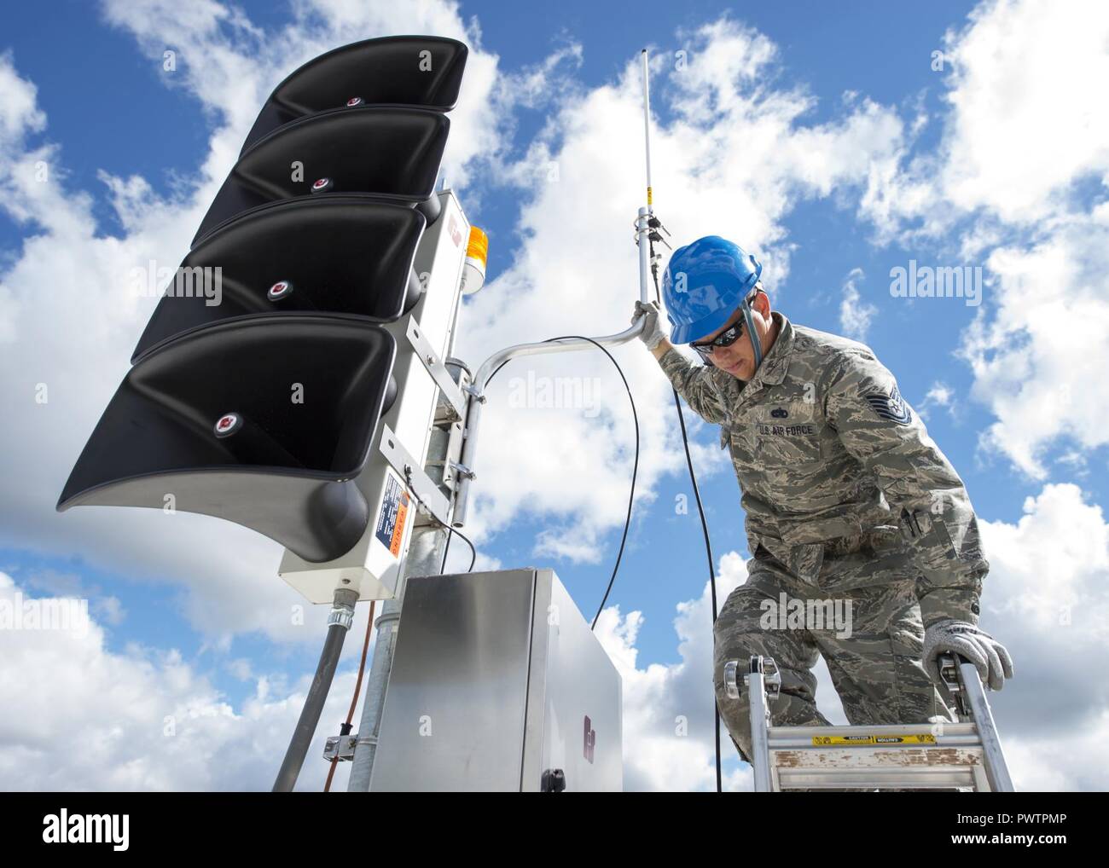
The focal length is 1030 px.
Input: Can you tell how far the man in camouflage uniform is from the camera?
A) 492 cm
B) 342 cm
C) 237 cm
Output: C)
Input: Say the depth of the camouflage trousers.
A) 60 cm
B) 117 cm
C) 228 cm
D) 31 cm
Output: C)
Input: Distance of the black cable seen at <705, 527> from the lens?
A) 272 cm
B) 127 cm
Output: A)
